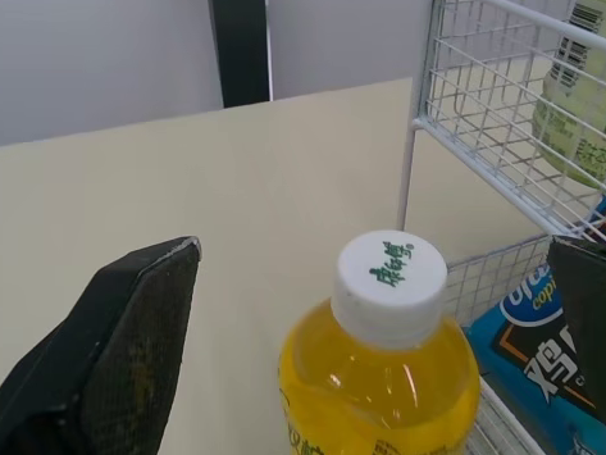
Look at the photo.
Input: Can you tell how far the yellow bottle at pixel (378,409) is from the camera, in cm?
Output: Estimated at 13.8 cm.
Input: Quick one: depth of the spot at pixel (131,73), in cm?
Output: The spot at pixel (131,73) sits about 64.4 cm away.
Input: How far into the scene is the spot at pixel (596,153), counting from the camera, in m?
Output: 0.165 m.
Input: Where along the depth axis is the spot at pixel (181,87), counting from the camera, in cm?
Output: Approximately 68.0 cm.
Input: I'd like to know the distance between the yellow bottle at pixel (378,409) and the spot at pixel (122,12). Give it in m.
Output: They're about 0.599 m apart.
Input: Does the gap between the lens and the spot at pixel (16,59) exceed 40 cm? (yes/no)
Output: yes
